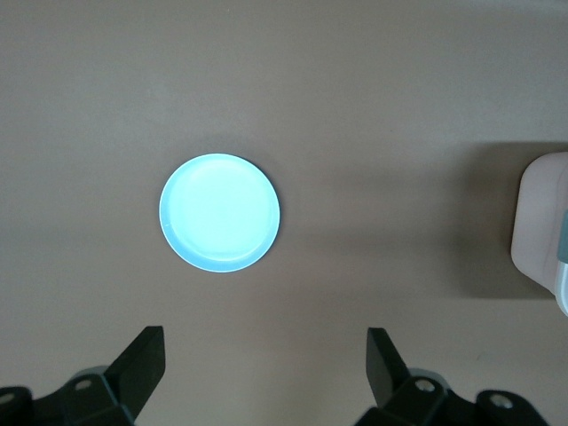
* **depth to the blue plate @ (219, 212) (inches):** 21
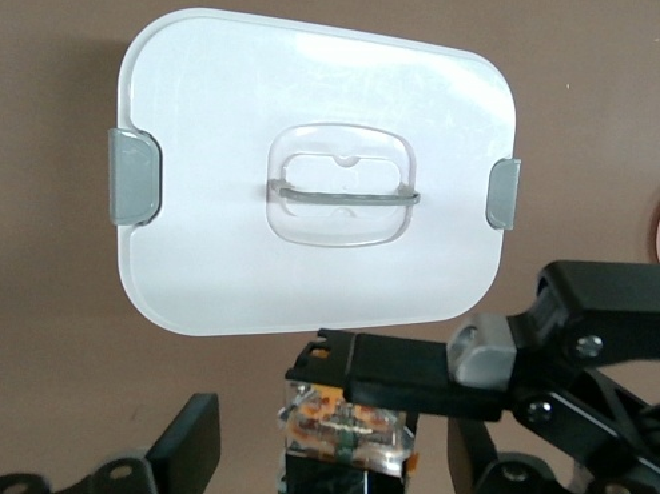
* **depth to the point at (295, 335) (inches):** 23
